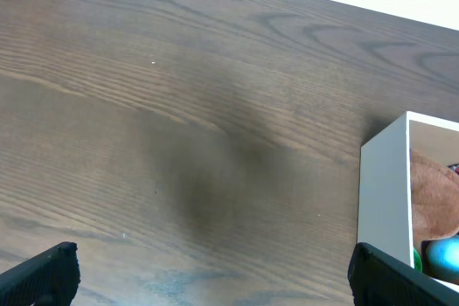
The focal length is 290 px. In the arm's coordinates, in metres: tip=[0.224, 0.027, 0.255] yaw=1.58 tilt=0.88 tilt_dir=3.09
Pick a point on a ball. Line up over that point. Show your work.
Ball: at (449, 253)
Spot straight below the gripper: (191, 278)
Offset right in the image ≈ 0.292 m
Offset up in the image ≈ 0.027 m
Image right, in the arm's axes = (cos(yaw), sin(yaw)) = (cos(1.58), sin(1.58)) = (-0.009, 1.000)
Image up, in the arm's axes = (-sin(yaw), cos(yaw)) = (-1.000, -0.009)
Move = offset right × image right + offset up × image up = 0.292 × (-0.009, 1.000) + 0.027 × (-1.000, -0.009) = (-0.030, 0.292) m
Target = tip + move = (0.224, 0.027) + (-0.030, 0.292) = (0.194, 0.319) m
Length of the move = √((-0.030)² + 0.292²) = 0.294 m
Lined up already (within 0.02 m)? 0.294 ≥ 0.02, so no
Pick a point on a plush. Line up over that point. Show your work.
Plush: at (444, 205)
Spot straight below the gripper: (191, 278)
Offset right in the image ≈ 0.273 m
Offset up in the image ≈ 0.073 m
Image right, in the arm's axes = (cos(yaw), sin(yaw)) = (cos(1.58), sin(1.58)) = (-0.009, 1.000)
Image up, in the arm's axes = (-sin(yaw), cos(yaw)) = (-1.000, -0.009)
Move = offset right × image right + offset up × image up = 0.273 × (-0.009, 1.000) + 0.073 × (-1.000, -0.009) = (-0.075, 0.272) m
Target = tip + move = (0.224, 0.027) + (-0.075, 0.272) = (0.149, 0.299) m
Length of the move = √((-0.075)² + 0.272²) = 0.282 m
Lined up already (within 0.02 m)? 0.282 ≥ 0.02, so no
